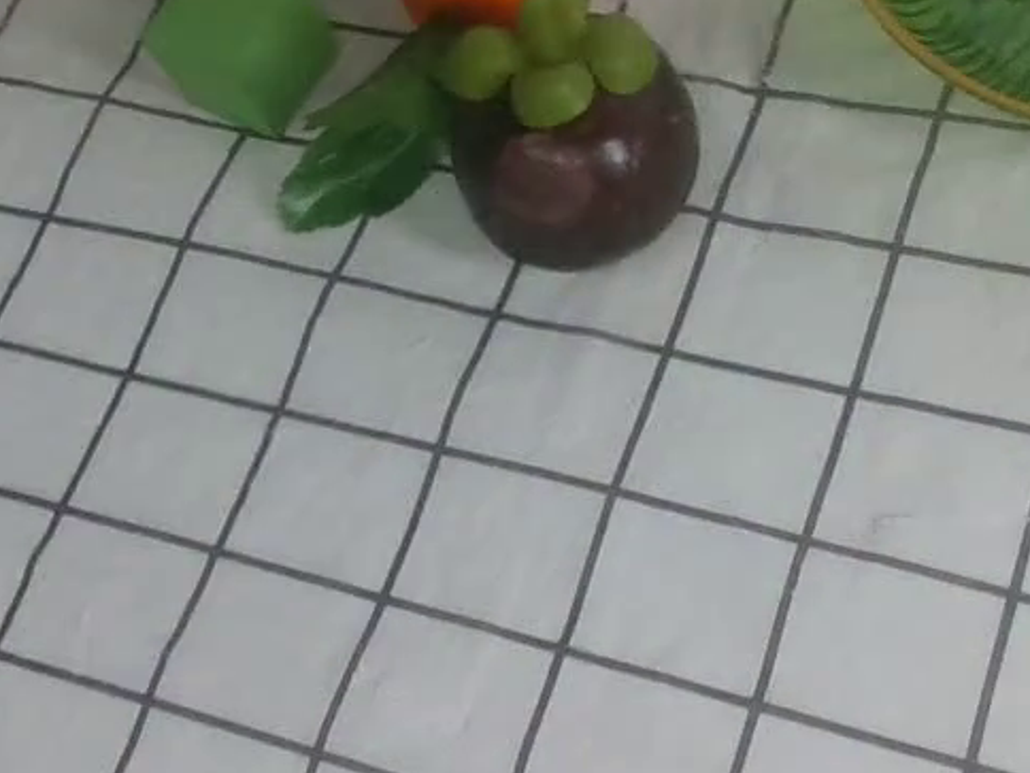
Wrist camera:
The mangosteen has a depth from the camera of 456 mm.
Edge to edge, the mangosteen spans 59 mm.
